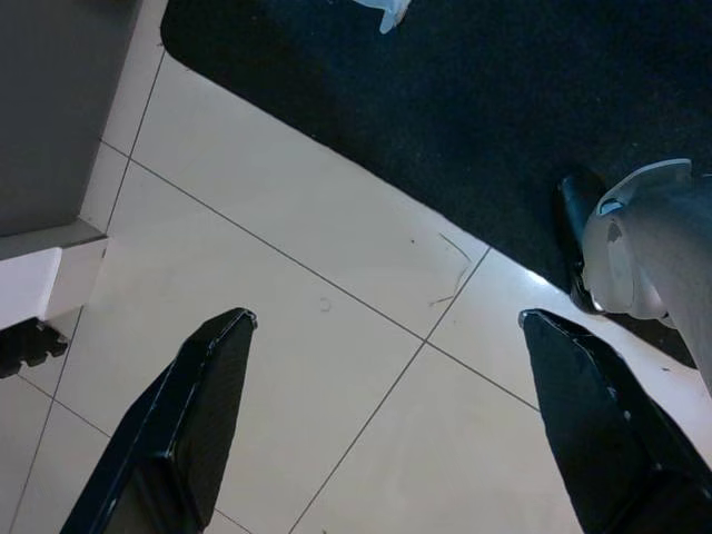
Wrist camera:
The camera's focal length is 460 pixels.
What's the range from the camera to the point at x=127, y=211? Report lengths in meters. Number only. 0.78
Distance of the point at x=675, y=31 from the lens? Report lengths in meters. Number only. 0.51
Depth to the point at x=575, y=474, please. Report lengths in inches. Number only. 3
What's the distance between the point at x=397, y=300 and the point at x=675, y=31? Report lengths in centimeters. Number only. 47
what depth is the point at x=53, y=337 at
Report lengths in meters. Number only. 0.87
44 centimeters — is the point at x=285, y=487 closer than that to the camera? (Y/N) N
